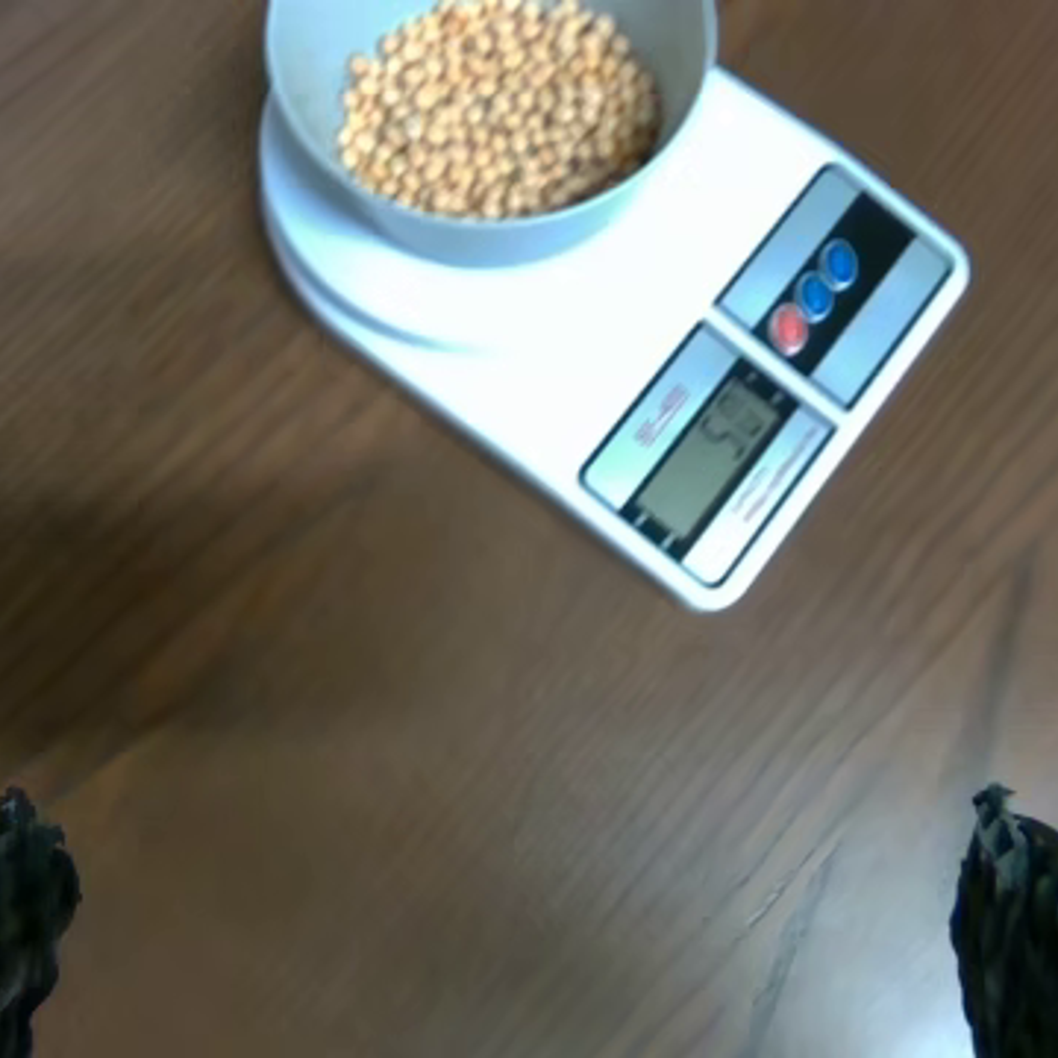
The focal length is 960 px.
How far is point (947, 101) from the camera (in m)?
0.349
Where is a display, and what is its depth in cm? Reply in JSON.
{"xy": [721, 442], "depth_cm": 29.7}
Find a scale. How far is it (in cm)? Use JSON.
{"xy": [668, 365], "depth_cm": 30.0}
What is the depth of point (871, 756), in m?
0.293
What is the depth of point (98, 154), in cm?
34.0
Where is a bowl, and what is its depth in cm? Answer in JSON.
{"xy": [509, 245], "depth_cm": 26.0}
